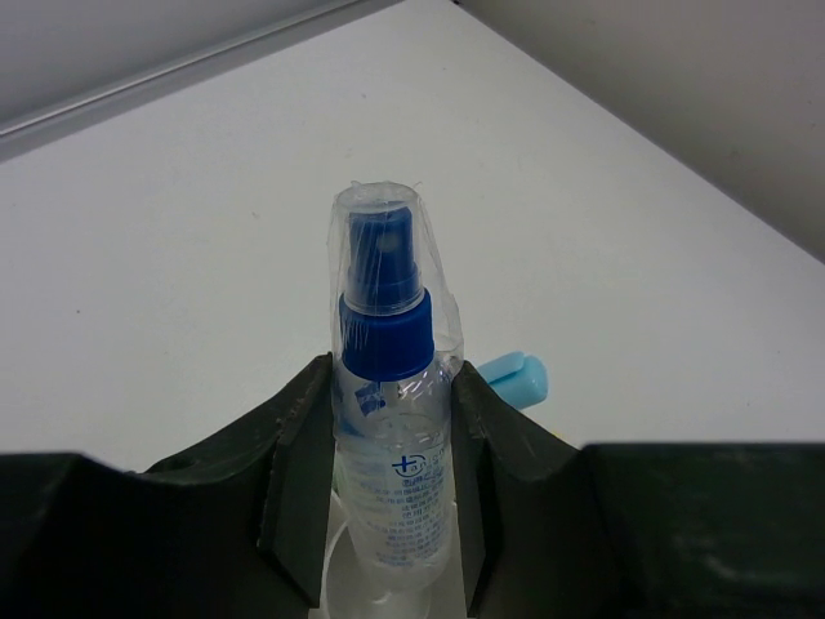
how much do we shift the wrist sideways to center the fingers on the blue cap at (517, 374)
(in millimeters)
right 45
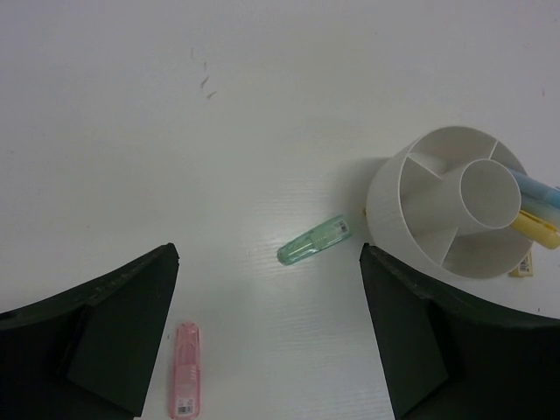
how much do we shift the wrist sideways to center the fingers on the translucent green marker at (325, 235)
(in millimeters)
right 54
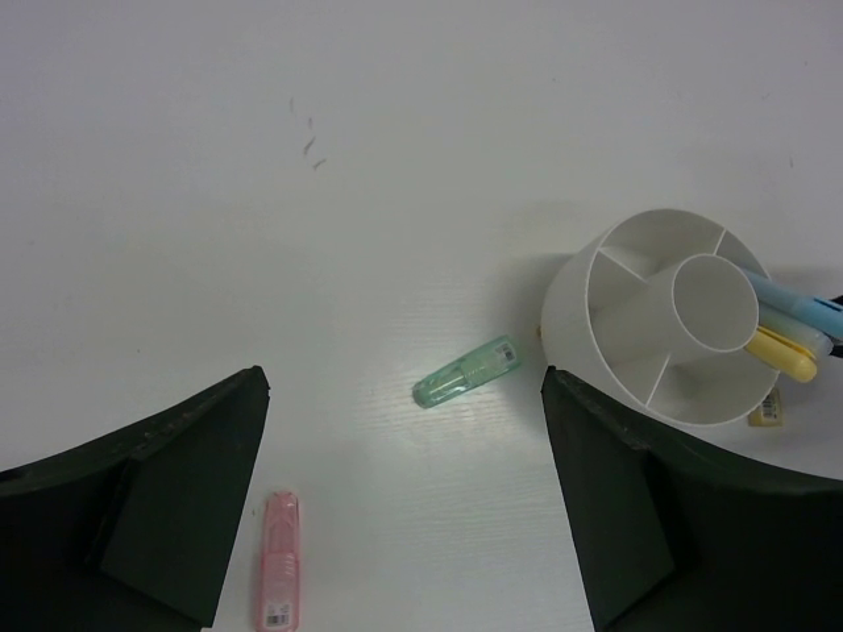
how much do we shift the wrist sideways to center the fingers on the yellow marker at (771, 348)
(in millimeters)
right 225
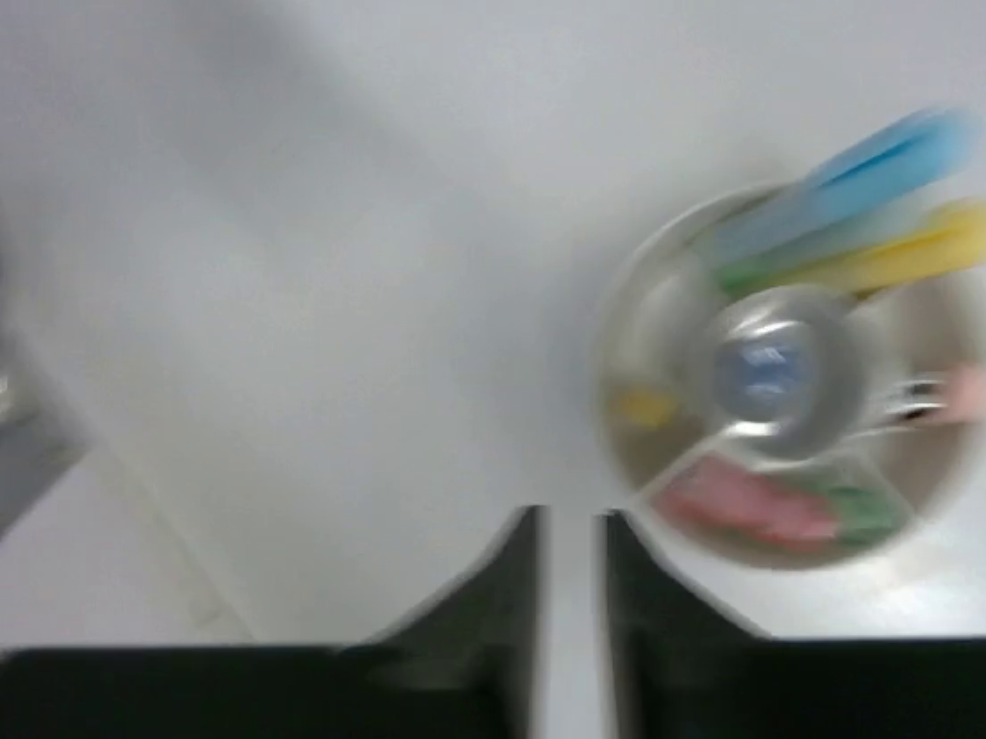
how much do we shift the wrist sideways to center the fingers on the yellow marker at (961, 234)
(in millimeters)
right 125
